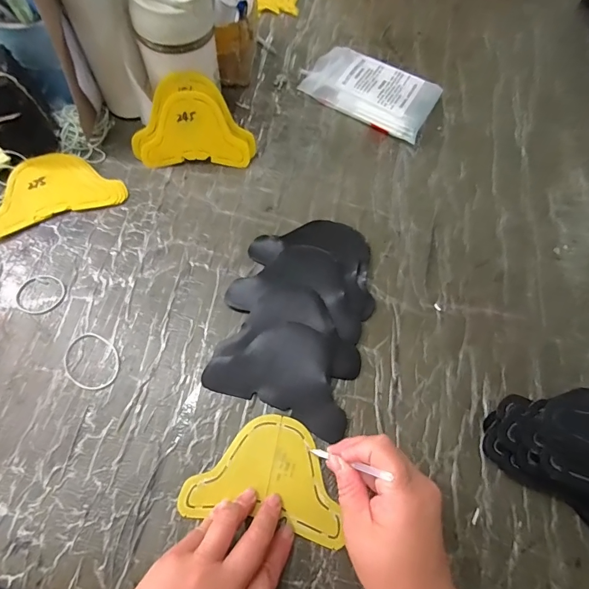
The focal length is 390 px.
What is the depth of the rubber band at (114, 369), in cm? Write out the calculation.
Edges: (92, 332), (92, 391)
Actual size: about 5.7 cm
Size in the image = 391 - 332 = 59 px
Distance from the camera = focal length * actual size / size in the image = 390 * 5.7 / 59 = 37.7 cm
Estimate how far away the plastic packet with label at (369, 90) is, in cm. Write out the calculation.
Edges: (313, 66), (427, 118)
Actual size: about 17.3 cm
Size in the image = sqrt((427 - 313)^2 + (118 - 66)^2) = 125 px
Distance from the camera = focal length * actual size / size in the image = 390 * 17.3 / 125 = 54.0 cm
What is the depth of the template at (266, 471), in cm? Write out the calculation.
Edges: (176, 507), (340, 508)
Actual size: about 14.5 cm
Size in the image = sqrt((340 - 176)^2 + (508 - 507)^2) = 164 px
Distance from the camera = focal length * actual size / size in the image = 390 * 14.5 / 164 = 34.5 cm
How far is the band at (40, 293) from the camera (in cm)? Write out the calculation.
Edges: (15, 294), (66, 294)
Actual size: about 5.3 cm
Size in the image = 66 - 15 = 51 px
Distance from the camera = focal length * actual size / size in the image = 390 * 5.3 / 51 = 40.5 cm
